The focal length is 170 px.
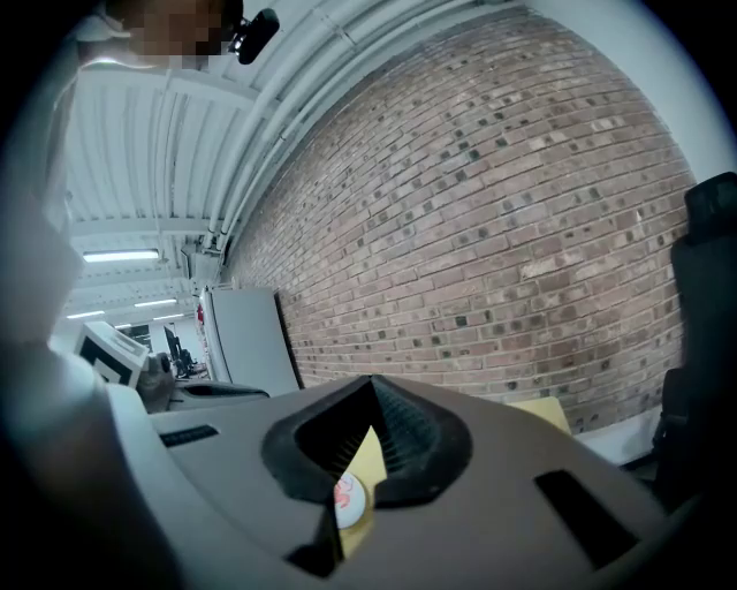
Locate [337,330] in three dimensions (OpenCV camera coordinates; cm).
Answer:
(-19.7, 25.8, 103.4)

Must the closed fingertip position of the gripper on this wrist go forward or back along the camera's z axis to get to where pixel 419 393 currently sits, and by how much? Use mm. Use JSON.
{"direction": "back", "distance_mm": 25}

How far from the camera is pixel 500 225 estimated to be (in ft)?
1.663

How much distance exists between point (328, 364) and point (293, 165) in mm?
1608

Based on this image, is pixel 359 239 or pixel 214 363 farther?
pixel 214 363

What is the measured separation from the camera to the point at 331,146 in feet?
3.090

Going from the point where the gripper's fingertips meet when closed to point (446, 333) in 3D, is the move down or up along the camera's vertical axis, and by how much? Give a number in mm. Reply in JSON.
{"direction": "down", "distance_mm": 133}

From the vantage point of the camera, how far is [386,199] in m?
0.761

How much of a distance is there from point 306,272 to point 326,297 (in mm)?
259

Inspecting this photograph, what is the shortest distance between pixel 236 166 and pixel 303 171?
2.335ft

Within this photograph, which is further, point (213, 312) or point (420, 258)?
point (213, 312)

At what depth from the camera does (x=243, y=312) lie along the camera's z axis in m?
1.149

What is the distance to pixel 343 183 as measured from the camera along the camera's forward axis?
90.4 cm

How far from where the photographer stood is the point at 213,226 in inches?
64.69

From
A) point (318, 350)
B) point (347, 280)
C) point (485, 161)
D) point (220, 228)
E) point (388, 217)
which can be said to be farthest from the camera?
point (220, 228)

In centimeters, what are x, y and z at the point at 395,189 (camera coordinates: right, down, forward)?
(11.5, -45.0, 72.7)

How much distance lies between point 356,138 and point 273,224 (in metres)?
1.068

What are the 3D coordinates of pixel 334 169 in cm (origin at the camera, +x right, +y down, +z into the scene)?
(-22.0, -72.8, 93.9)

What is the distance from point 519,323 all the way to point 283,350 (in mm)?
1557

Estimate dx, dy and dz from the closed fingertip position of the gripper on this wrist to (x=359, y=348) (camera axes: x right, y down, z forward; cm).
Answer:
(-5.1, 28.8, 83.7)

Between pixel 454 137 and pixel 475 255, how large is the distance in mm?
503

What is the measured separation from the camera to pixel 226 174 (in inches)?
43.26

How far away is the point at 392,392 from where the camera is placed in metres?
0.085

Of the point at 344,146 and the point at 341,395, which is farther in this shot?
the point at 344,146

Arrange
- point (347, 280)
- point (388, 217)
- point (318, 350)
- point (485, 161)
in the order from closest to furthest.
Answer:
1. point (485, 161)
2. point (388, 217)
3. point (347, 280)
4. point (318, 350)

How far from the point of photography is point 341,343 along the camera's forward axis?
3.381ft

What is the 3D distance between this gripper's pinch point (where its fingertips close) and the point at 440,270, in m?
0.629
